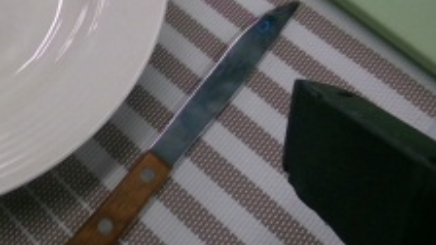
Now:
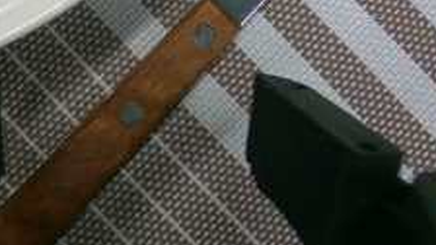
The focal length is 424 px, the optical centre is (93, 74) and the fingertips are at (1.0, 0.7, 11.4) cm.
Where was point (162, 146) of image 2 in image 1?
out of view
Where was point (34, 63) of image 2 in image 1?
[44, 196]
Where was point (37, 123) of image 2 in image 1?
[47, 237]
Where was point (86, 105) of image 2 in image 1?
[78, 224]
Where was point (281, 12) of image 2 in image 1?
[201, 157]
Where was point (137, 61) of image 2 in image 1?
[109, 193]
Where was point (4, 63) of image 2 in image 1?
[26, 197]
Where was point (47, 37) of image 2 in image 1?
[53, 180]
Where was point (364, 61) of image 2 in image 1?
[260, 186]
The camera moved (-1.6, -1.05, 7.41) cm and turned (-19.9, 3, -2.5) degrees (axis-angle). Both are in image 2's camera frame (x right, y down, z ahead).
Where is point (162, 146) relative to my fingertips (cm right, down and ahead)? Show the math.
Same point in image 1: out of view, so can't triangulate
Depth by eye ≈ 12.0 cm
Right of the camera = (x − centre x) × depth / focal length = (162 − 93) × 12.0 / 424 = 2.0 cm
Down from the camera = (y − centre y) × depth / focal length = (146 − 74) × 12.0 / 424 = 2.0 cm
Offset = (right, down, depth) − fingertips = (2.0, 2.0, 12.0) − (1.0, 0.7, 11.4) = (1.0, 1.3, 0.6) cm
Would closing now pinch that exact spot? maybe
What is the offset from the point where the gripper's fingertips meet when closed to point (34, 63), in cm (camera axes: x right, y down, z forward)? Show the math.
Same point in image 1: (44, 196)
Lens distortion: small, but the shift is too small to rely on once the turn is undone
Depth by eye ≈ 12.0 cm
Right of the camera = (x − centre x) × depth / focal length = (34 − 93) × 12.0 / 424 = -1.7 cm
Down from the camera = (y − centre y) × depth / focal length = (63 − 74) × 12.0 / 424 = -0.3 cm
Offset = (right, down, depth) − fingertips = (-1.7, -0.3, 12.0) − (1.0, 0.7, 11.4) = (-2.7, -1.0, 0.6) cm
Would closing now pinch that exact spot? maybe
